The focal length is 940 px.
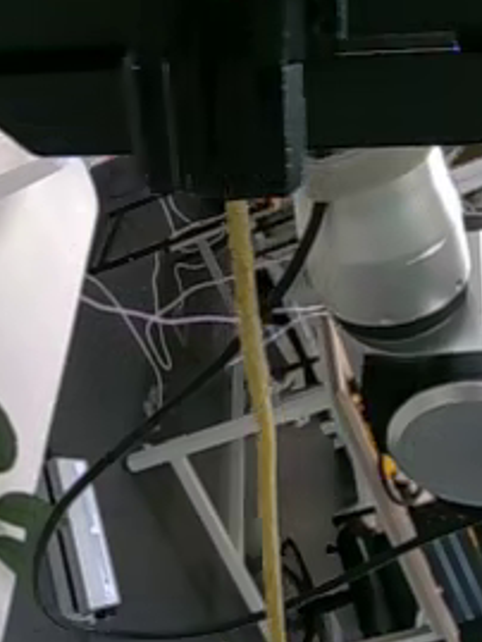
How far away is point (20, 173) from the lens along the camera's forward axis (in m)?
0.70

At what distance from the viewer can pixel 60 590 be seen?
7.751 ft

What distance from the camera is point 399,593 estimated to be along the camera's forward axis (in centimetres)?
400.4

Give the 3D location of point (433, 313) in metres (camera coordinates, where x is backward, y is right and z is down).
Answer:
(-0.417, 0.082, -0.004)

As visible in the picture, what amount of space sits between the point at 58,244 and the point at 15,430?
0.28 m

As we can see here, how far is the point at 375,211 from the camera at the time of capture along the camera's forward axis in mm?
384

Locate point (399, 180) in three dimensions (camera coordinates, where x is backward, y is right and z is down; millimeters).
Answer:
(-378, 63, -57)

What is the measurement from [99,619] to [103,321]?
114.4 centimetres

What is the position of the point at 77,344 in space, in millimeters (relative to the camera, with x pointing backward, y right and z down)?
(-2985, -523, 73)

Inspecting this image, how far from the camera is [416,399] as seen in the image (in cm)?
41.6

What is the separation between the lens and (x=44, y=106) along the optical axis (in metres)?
0.18

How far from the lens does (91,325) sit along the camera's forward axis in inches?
124.14

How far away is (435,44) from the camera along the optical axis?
6.81 inches

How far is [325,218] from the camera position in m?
0.39

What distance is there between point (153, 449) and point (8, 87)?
293.8cm
